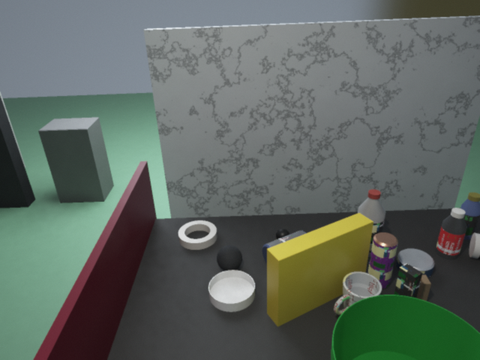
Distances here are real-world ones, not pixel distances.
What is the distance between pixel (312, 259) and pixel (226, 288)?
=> 9.8 in
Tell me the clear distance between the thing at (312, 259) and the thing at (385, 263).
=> 0.4 in
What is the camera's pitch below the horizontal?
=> 28 deg
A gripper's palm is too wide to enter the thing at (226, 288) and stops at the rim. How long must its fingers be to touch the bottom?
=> 0.9 in
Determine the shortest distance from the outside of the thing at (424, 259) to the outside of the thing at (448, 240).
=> 2.2 in
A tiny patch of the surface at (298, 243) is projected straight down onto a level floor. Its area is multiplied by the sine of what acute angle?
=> 90 deg
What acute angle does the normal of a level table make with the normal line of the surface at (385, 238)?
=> 0 deg
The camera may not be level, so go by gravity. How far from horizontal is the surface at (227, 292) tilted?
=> 0 deg
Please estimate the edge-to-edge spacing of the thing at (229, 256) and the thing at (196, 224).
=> 3.1 in
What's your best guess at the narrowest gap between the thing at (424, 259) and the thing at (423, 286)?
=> 1.9 in
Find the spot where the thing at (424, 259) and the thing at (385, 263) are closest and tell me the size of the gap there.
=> 1.8 in
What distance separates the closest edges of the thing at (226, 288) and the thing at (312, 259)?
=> 1.9 in
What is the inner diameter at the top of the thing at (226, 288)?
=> 4.2 in
